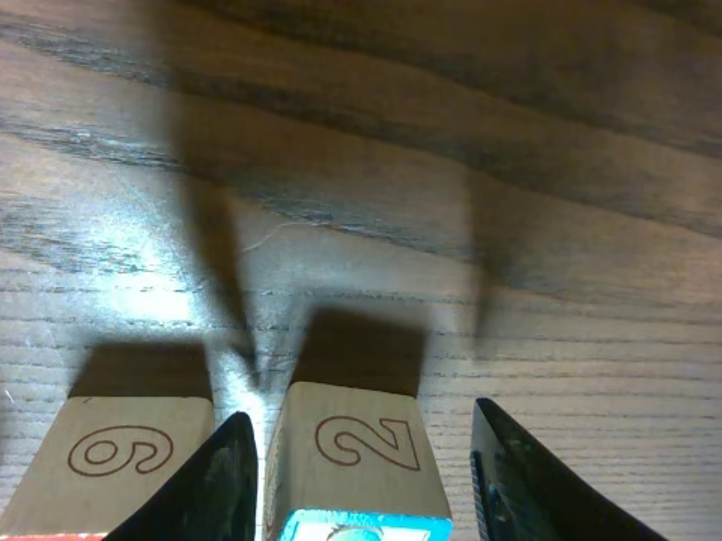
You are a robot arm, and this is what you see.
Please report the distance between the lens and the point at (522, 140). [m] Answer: About 0.084 metres.
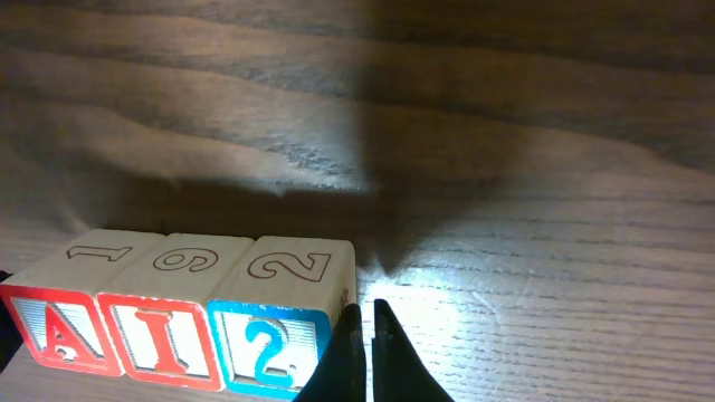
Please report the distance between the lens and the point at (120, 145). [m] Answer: About 0.106 metres.
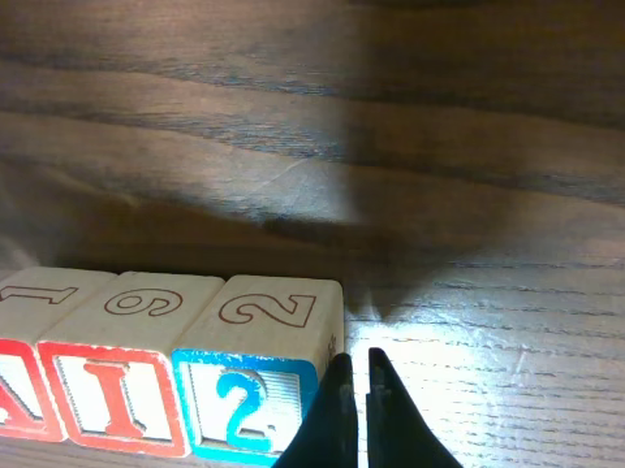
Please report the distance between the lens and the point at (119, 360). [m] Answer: About 0.088 metres.
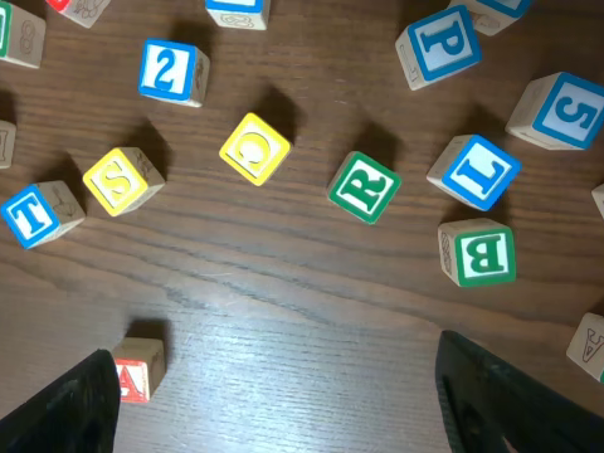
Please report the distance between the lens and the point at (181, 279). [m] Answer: About 0.267 metres.
